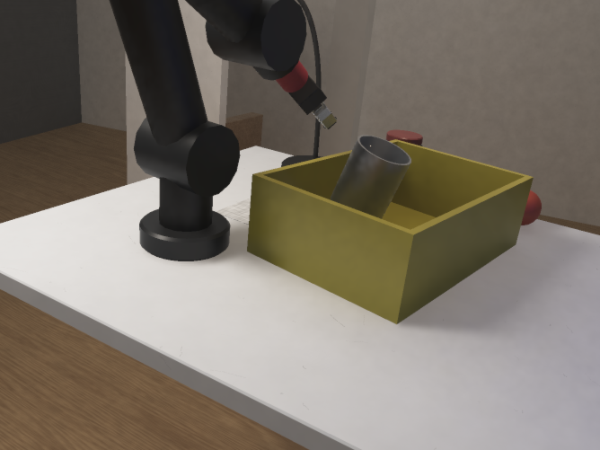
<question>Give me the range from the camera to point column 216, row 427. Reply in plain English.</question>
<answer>Looks like 174.7 cm.</answer>
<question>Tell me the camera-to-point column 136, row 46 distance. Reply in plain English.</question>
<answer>About 69.2 cm.</answer>
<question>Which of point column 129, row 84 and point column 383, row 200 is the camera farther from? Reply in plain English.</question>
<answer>Point column 129, row 84 is further away.</answer>
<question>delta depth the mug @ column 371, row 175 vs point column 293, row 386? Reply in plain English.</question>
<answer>18.6 cm.</answer>
